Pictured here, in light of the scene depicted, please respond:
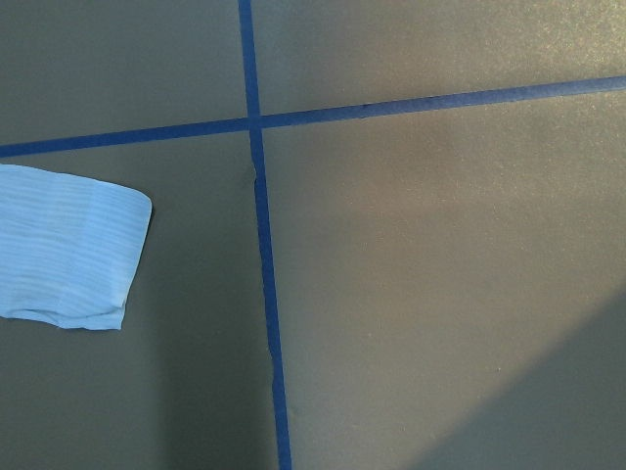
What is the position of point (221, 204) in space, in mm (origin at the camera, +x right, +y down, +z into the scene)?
(-74, -23, 361)

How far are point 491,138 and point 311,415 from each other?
0.26 metres

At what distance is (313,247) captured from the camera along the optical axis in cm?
35.7

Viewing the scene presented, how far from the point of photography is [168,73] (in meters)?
0.36

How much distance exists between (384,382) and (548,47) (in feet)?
0.94

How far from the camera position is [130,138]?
0.36 meters

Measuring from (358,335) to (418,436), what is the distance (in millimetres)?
89

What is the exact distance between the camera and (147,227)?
36.1 cm

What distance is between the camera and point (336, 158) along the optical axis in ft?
1.17

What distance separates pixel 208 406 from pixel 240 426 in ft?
0.10

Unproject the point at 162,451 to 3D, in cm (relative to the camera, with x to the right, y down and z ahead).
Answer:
(-12.0, 17.4, 35.9)

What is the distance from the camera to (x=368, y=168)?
1.165ft

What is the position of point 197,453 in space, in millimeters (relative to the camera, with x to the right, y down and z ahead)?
(-93, 174, 358)

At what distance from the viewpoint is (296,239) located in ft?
1.17

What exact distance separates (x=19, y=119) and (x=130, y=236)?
0.444 ft

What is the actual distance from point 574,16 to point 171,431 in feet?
1.48

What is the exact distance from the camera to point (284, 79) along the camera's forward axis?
0.36 meters

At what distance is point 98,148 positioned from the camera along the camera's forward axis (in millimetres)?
367
